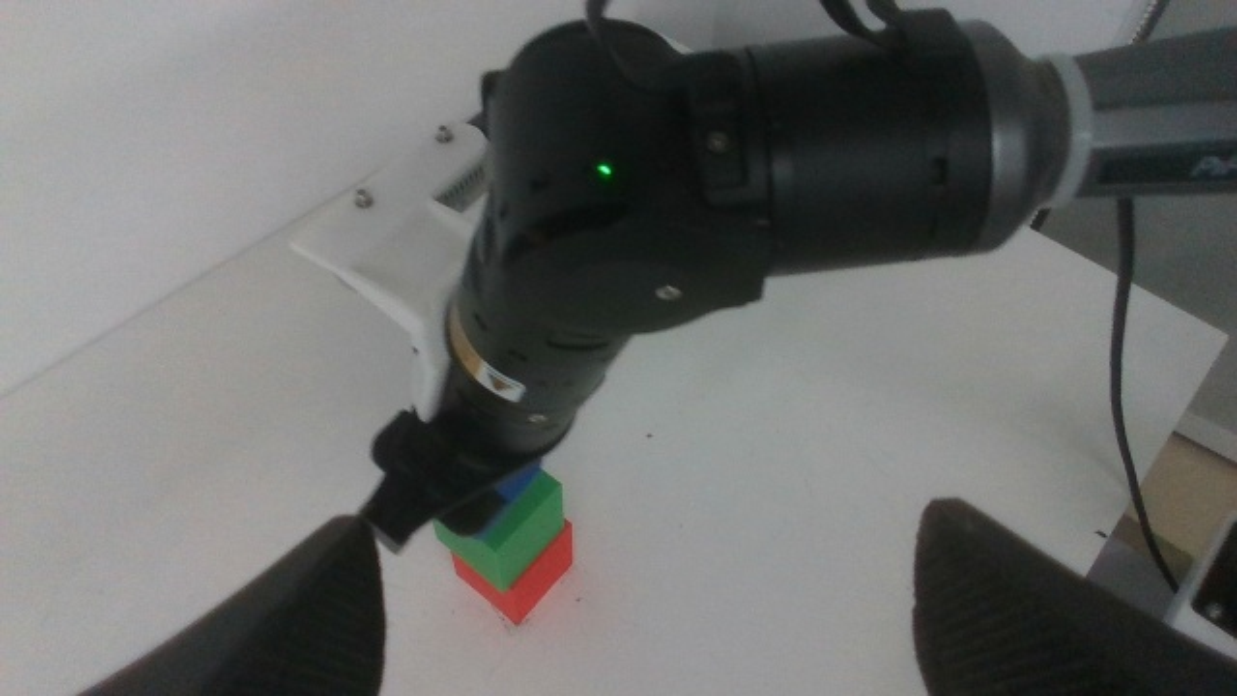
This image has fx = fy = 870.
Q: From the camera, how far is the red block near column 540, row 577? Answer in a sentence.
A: The red block near column 540, row 577 appears at a camera distance of 49.4 cm.
